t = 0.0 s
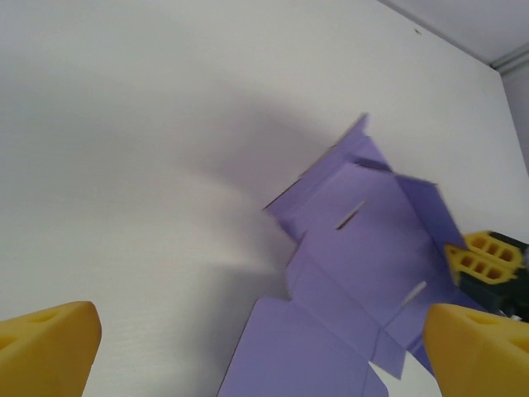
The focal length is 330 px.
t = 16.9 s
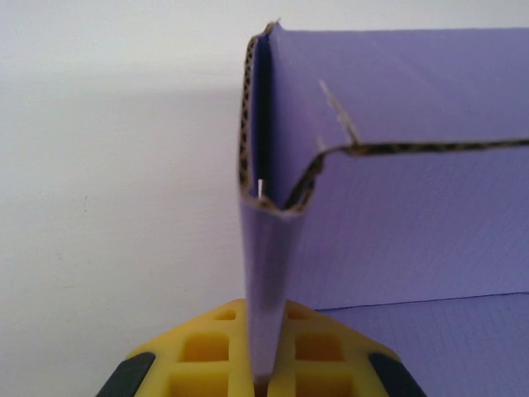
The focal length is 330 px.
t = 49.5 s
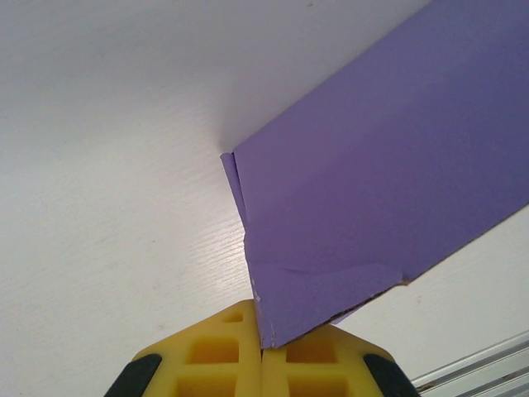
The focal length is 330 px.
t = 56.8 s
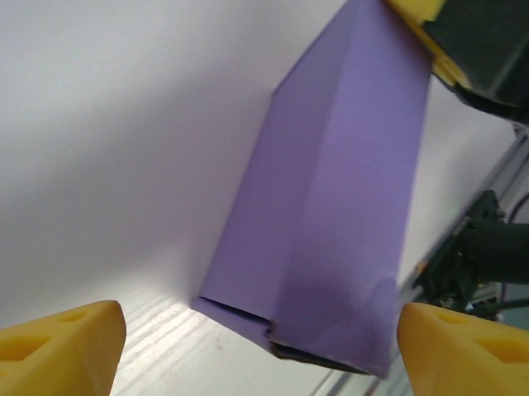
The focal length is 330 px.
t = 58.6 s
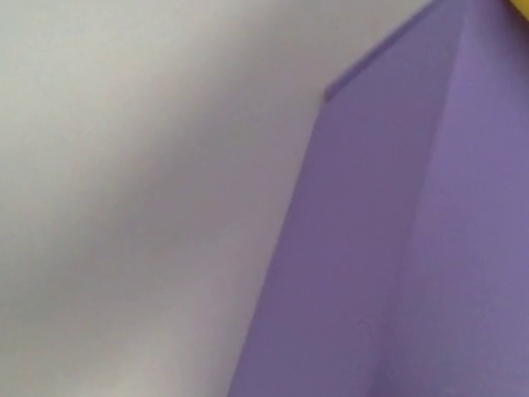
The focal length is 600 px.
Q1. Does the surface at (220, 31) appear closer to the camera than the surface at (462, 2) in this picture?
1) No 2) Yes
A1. 1)

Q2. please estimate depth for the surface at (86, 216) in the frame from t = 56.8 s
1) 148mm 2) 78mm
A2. 1)

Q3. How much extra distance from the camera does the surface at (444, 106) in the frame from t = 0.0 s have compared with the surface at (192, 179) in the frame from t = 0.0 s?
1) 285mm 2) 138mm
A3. 1)

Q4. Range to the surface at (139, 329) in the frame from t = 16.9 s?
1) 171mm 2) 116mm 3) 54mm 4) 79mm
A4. 1)

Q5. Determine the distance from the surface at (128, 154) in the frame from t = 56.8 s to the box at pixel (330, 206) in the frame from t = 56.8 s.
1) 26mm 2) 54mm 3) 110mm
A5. 3)

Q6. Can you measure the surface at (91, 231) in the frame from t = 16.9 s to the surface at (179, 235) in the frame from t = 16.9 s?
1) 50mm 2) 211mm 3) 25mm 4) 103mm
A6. 1)

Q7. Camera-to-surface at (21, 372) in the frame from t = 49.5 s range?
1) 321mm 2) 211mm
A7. 2)

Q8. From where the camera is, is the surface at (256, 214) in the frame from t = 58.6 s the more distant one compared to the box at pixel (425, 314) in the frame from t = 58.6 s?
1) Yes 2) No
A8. 1)

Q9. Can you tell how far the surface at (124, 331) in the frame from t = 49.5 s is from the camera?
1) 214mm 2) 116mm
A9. 1)

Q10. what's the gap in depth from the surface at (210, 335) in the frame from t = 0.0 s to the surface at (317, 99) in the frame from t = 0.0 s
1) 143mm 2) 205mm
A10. 1)

